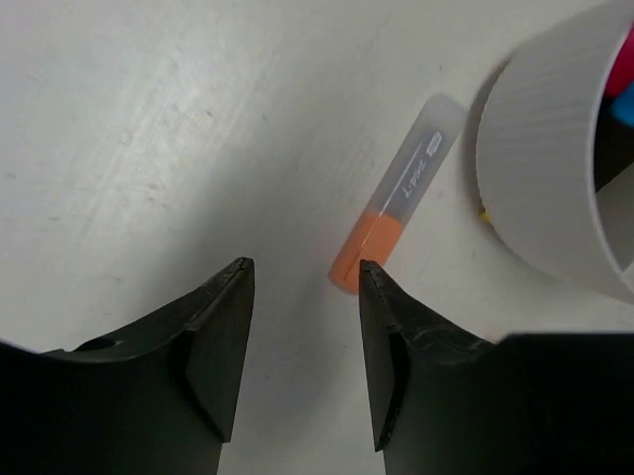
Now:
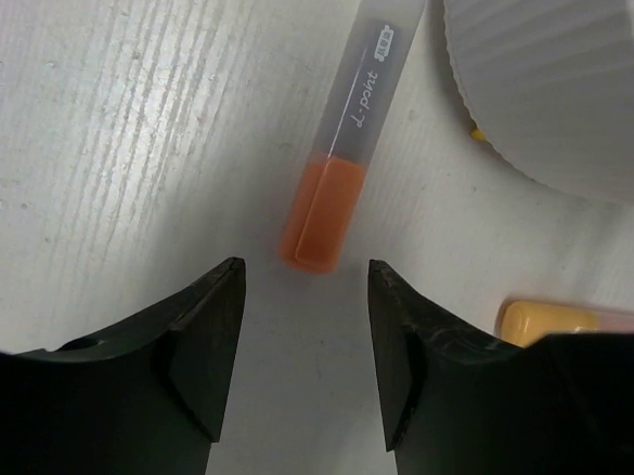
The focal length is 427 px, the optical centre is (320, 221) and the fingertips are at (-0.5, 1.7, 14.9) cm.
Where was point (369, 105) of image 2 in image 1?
[416, 184]
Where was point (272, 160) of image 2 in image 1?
[339, 206]
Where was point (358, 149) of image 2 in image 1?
[402, 212]
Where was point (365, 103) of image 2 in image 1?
[414, 182]
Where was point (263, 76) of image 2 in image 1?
[344, 146]
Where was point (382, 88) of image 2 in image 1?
[426, 174]
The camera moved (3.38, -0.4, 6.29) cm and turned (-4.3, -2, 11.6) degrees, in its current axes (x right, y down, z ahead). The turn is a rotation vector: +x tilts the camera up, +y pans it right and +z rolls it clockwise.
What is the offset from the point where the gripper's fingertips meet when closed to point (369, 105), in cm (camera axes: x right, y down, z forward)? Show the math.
Same point in image 1: (416, 184)
Lens distortion: small
Corrected for the turn = (416, 184) rotated by (4.3, 2, -11.6) degrees = (420, 131)
Disparity in x = 420 − 369 = 51 px
Pixels from centre = 420 − 320 = 100 px
Depth = (focal length × move right − pixels from centre × move ahead) ÷ disparity = (427 × 3.38 − 100 × 6.29) ÷ 51 = (1443.26 − 629) ÷ 51 = 814.26 ÷ 51 = 16.0 cm
Right of the camera = (x − centre x) × depth ÷ focal length = (369 − 320) × 16.0 ÷ 427 = 1.8 cm
Down from the camera = (y − centre y) × depth ÷ focal length = (105 − 221) × 16.0 ÷ 427 = -4.3 cm
From the fingertips = (right, down, depth) − fingertips = (1.8, -4.3, 16.0) − (-0.5, 1.7, 14.9) = (2.3, -6.0, 1.1) cm
If I closed now, would that point be between the fingertips? no
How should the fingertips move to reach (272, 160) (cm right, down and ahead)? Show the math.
Same point in image 1: (339, 206)
Lens distortion: small
Corrected for the turn = (339, 206) rotated by (4.3, 2, -11.6) degrees = (347, 169)
Disparity in x = 347 − 272 = 75 px
Pixels from centre = 347 − 320 = 27 px
Depth = (focal length × move right − pixels from centre × move ahead) ÷ disparity = (427 × 3.38 − 27 × 6.29) ÷ 75 = (1443.26 − 169.83) ÷ 75 = 1273.43 ÷ 75 = 17.0 cm
Right of the camera = (x − centre x) × depth ÷ focal length = (272 − 320) × 17.0 ÷ 427 = -1.9 cm
Down from the camera = (y − centre y) × depth ÷ focal length = (160 − 221) × 17.0 ÷ 427 = -2.4 cm
From the fingertips = (right, down, depth) − fingertips = (-1.9, -2.4, 17.0) − (-0.5, 1.7, 14.9) = (-1.4, -4.1, 2.1) cm
If I closed now, would that point be between the fingertips? no
